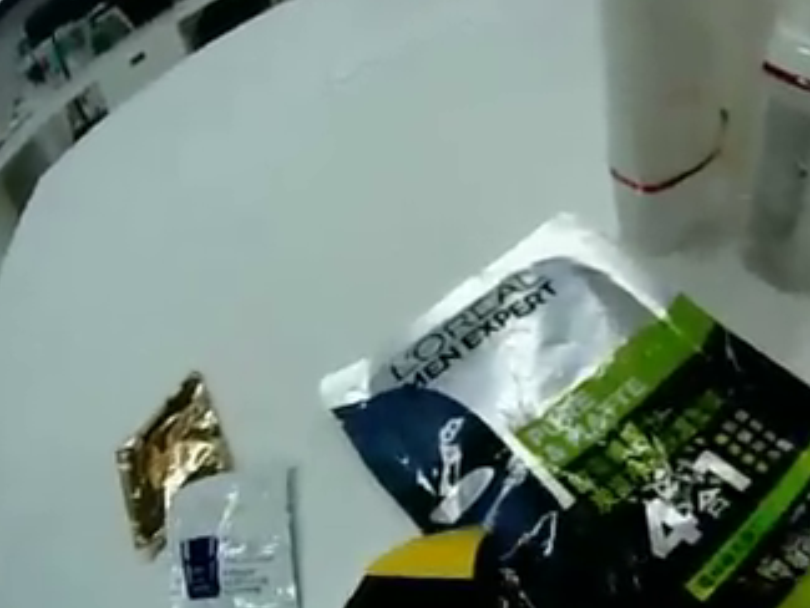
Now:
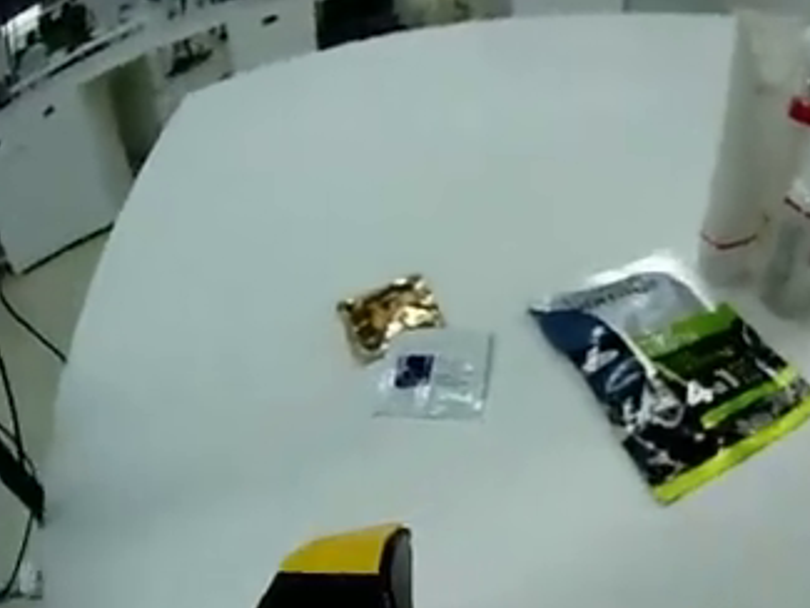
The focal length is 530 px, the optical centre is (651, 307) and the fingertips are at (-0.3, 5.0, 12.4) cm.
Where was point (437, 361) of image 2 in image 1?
[224, 545]
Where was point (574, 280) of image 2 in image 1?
[409, 326]
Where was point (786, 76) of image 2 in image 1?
out of view
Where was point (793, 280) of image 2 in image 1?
[805, 223]
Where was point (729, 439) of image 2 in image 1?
out of view
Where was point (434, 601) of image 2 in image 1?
out of view
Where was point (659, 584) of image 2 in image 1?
out of view
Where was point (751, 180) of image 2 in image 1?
[683, 48]
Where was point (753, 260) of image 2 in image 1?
[718, 195]
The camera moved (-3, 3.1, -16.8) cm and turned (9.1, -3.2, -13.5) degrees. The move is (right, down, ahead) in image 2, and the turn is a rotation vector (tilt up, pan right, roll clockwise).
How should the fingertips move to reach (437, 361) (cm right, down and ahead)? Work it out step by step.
Match in image 1: (224, 545)
Lens distortion: too large to triangulate
Estimated depth ≈ 28.8 cm
Right of the camera ≈ -12.4 cm
Down from the camera ≈ 3.1 cm
Offset = (right, down, depth) - fingertips = (-12.4, 3.1, 28.8) - (-0.3, 5.0, 12.4) = (-12.1, -1.9, 16.4) cm
Between the fingers? no
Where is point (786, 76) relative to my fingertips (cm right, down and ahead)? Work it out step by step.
Match in image 1: out of view, so can't triangulate
Estimated depth ≈ 28.5 cm
Right of the camera ≈ 8.0 cm
Down from the camera ≈ -13.7 cm
Offset = (right, down, depth) - fingertips = (8.0, -13.7, 28.5) - (-0.3, 5.0, 12.4) = (8.3, -18.7, 16.1) cm
Between the fingers? no
